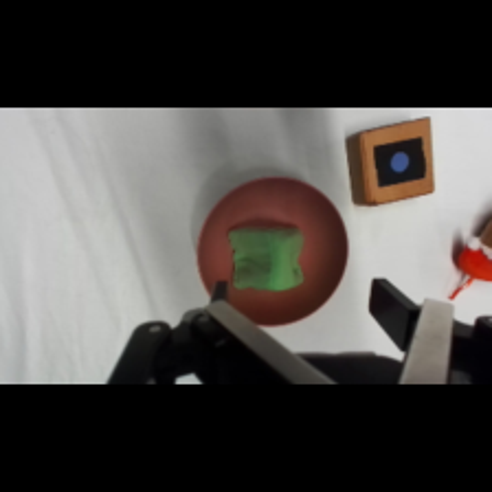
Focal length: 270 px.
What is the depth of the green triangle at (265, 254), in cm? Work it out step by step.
Real size ≈ 7.3 cm
Opposite edges: (265, 229), (265, 288)
Apparent size = 288 - 229 = 59 px
Depth = focal length × real size / apparent size = 270 × 7.3 / 59 = 33.4 cm
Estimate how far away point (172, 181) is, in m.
0.334
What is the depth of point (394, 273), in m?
0.384
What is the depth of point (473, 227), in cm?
38.0
